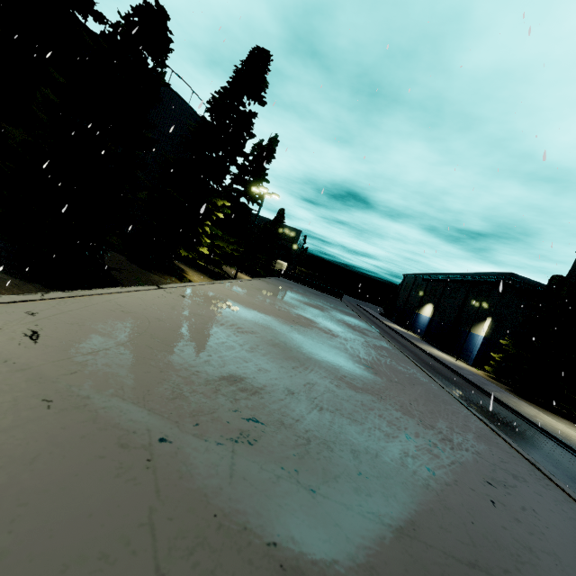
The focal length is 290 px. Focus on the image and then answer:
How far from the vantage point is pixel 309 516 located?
24.4 inches

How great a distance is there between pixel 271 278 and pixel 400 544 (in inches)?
295

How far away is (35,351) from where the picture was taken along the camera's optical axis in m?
0.83

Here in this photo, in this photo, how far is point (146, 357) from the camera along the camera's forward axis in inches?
40.8

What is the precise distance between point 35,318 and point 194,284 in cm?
174

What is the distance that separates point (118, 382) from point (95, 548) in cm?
47

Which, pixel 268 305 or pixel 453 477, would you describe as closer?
pixel 453 477

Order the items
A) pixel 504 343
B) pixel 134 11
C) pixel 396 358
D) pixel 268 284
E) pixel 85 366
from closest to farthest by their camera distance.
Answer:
pixel 85 366 → pixel 396 358 → pixel 268 284 → pixel 134 11 → pixel 504 343

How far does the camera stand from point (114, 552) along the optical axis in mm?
428

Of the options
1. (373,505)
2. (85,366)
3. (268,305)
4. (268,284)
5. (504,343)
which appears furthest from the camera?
(504,343)

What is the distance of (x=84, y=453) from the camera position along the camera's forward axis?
0.57 meters

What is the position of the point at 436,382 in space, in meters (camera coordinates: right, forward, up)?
(1.27, 2.46, -0.81)

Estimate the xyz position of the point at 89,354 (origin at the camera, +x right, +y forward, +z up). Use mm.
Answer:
(-637, 924, -212)

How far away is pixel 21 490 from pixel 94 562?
0.58ft

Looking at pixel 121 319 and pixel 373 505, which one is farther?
pixel 121 319

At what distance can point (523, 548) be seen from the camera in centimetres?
77

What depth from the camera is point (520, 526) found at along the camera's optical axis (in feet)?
2.85

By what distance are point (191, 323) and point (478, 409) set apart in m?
25.5

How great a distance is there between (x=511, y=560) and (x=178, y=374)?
3.44 ft

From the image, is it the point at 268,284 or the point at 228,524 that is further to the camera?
the point at 268,284

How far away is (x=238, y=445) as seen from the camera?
2.48ft

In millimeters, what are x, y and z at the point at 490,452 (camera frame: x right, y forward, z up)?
(955, 1361, -776)

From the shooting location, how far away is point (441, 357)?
4172 centimetres
